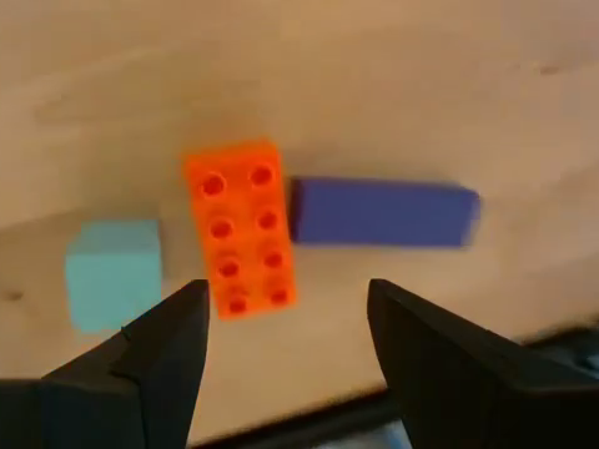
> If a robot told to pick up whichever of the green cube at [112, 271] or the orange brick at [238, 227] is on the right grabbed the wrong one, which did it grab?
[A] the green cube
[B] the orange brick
A
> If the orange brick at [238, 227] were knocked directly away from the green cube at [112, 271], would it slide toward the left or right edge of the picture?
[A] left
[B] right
B
